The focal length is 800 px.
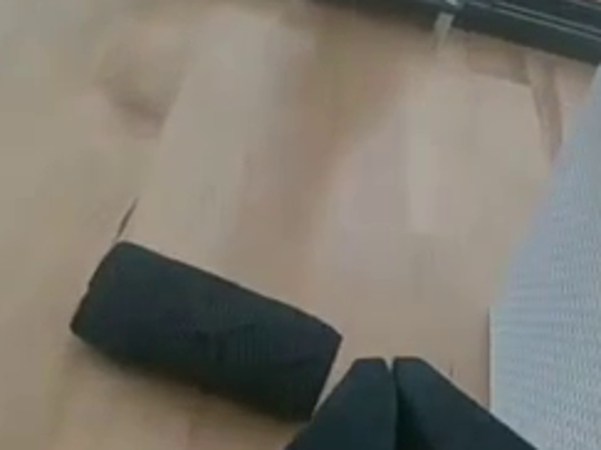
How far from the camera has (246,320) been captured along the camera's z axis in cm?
30.3

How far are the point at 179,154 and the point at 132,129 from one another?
0.087 feet

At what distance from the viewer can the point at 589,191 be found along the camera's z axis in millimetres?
281

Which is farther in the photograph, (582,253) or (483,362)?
(483,362)

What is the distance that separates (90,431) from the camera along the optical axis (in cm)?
28.1

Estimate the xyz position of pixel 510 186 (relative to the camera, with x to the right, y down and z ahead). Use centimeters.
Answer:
(11.4, -2.0, 43.4)

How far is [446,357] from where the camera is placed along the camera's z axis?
13.51 inches

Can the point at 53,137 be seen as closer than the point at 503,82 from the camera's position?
Yes

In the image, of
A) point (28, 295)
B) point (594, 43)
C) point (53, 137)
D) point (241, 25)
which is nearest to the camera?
point (28, 295)

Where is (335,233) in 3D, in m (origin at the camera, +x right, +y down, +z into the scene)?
(0.016, 0.005, 0.379)

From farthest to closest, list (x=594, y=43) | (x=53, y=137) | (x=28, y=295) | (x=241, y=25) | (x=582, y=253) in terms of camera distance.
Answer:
(x=594, y=43), (x=241, y=25), (x=53, y=137), (x=28, y=295), (x=582, y=253)

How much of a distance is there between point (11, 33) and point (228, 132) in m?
0.127

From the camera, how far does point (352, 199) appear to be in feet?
1.307

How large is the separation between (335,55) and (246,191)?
0.139 meters

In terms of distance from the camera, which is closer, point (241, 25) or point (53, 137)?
point (53, 137)

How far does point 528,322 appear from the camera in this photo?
0.313 m

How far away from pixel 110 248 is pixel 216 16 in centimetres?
19.7

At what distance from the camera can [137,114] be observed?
40.4 cm

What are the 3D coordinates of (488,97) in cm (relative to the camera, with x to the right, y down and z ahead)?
(11.5, -7.7, 49.2)

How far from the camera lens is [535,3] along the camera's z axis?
0.571 metres

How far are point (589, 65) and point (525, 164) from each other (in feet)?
0.466

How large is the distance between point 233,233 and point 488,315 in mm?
122

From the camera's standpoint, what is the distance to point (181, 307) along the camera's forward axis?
303mm
